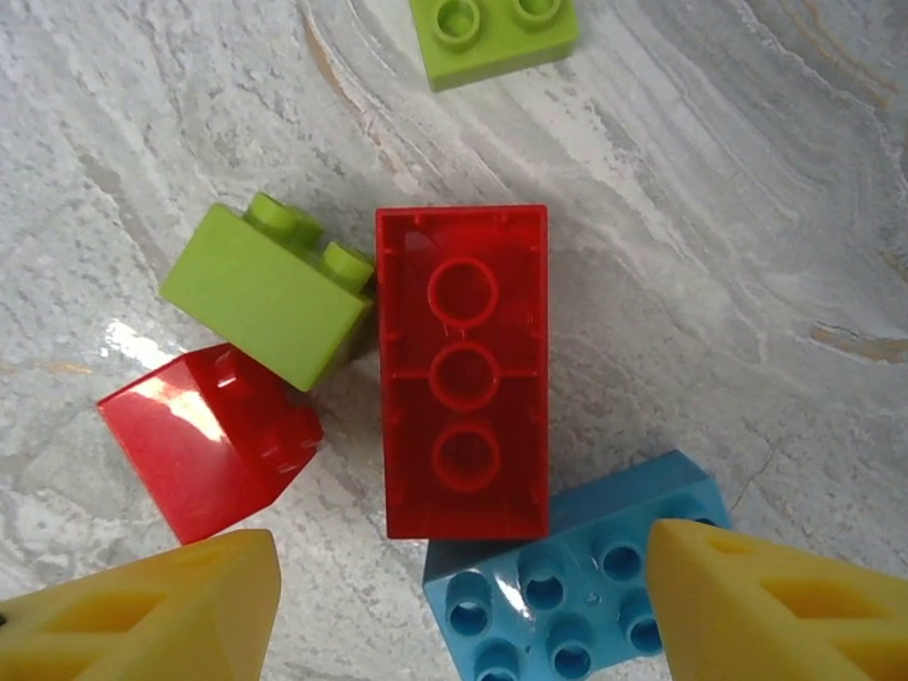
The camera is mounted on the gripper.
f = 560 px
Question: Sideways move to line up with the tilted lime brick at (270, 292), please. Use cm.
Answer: Left by 3.3 centimetres

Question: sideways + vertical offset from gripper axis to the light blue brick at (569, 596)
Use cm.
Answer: Right by 2.2 centimetres / down by 2.4 centimetres

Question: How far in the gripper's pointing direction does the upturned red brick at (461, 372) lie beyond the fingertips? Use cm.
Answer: 2.5 centimetres

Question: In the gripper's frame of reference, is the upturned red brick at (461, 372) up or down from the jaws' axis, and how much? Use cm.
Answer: Up by 2.1 centimetres

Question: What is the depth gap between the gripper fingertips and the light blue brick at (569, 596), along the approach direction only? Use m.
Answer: 0.011 metres

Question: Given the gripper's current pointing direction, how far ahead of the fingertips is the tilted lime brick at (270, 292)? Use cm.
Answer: 2.0 centimetres

